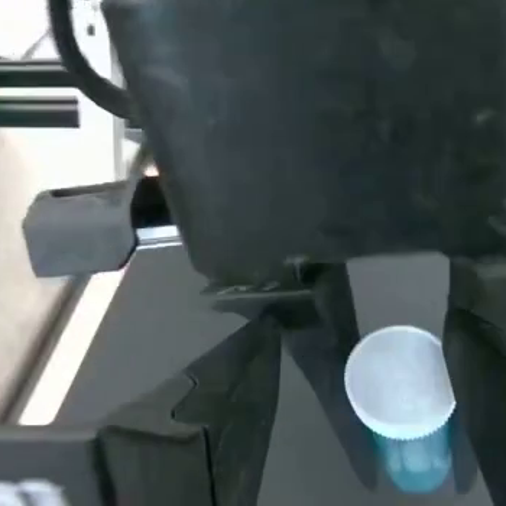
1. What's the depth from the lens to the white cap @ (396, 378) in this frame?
10.3 centimeters
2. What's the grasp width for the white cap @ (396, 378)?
2.2 centimeters
